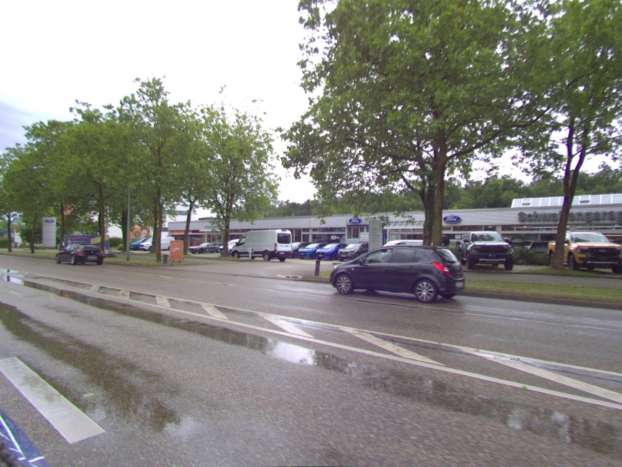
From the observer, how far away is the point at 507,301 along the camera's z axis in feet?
33.9

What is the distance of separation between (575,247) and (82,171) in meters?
29.6

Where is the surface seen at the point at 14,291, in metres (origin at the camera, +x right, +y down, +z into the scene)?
(-8.87, 1.67, 11.65)

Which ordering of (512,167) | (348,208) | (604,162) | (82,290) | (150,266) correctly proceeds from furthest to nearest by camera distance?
(150,266) → (348,208) → (512,167) → (604,162) → (82,290)

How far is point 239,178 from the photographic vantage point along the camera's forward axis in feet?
96.5

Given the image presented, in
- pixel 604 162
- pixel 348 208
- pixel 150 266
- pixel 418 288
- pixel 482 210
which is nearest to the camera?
pixel 418 288

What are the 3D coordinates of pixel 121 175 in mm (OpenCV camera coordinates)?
(-10923, -3252, 22382)

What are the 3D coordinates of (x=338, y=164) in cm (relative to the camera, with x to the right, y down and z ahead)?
(135, -335, 1931)

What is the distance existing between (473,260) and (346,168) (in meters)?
9.43

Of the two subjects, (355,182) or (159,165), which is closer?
(355,182)

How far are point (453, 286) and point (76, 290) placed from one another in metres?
10.8

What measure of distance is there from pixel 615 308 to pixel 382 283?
17.9ft

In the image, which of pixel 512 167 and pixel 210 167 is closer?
pixel 512 167

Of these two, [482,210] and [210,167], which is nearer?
[210,167]

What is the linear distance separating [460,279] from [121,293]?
908 centimetres

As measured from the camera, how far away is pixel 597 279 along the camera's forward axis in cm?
1425

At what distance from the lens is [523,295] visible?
35.3ft

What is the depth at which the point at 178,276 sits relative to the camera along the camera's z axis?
686 inches

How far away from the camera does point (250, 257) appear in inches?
1268

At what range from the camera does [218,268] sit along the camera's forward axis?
22.6 m

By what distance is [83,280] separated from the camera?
15243mm

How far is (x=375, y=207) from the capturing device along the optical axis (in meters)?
17.7

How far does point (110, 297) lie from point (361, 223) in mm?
31193
